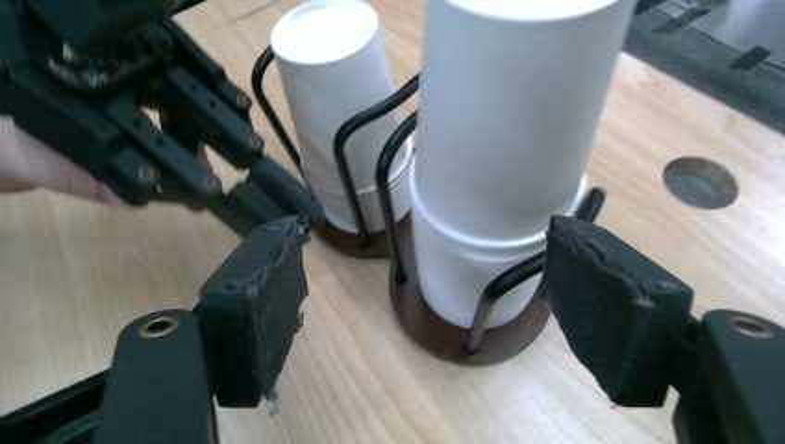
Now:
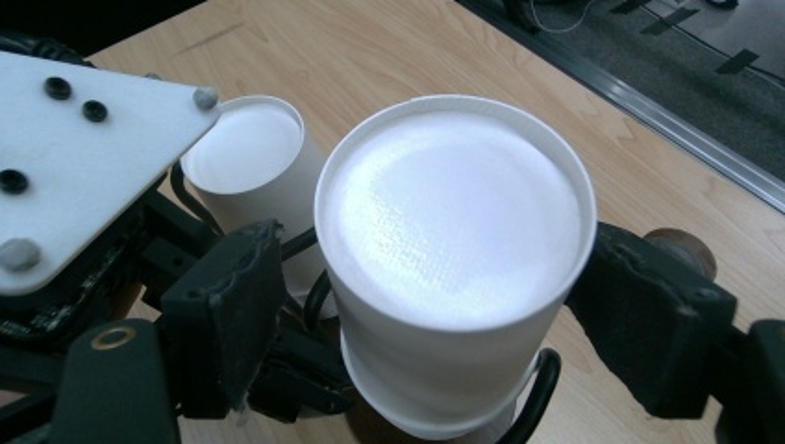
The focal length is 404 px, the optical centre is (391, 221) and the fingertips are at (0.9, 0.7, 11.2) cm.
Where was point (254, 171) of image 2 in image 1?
[332, 50]
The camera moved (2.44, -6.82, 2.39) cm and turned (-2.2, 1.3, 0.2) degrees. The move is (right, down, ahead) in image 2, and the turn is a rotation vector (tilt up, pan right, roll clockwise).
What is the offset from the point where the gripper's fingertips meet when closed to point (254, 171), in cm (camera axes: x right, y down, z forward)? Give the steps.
Same point in image 1: (332, 50)
Lens distortion: small
Corrected for the turn = (332, 50) rotated by (2.2, -1.3, -0.2) degrees = (321, 31)
Parallax in y = 31 - 171 = -140 px
Pixels from centre = 31 - 221 = -190 px
Depth = (focal length * move down - pixels from centre * move ahead) / parallax = (404 * (-6.82) - (-190) * 2.39) / (-140) = (-2755.28 - (-454.1)) / (-140) = -2301.18 / (-140) = 16.4 cm
Right of the camera = (x - centre x) * depth / focal length = (254 - 391) * 16.4 / 404 = -5.6 cm
Down from the camera = (y - centre y) * depth / focal length = (171 - 221) * 16.4 / 404 = -2.0 cm
Offset = (right, down, depth) - fingertips = (-5.6, -2.0, 16.4) - (0.9, 0.7, 11.2) = (-6.5, -2.7, 5.2) cm
Is that point where the fingertips would close? no
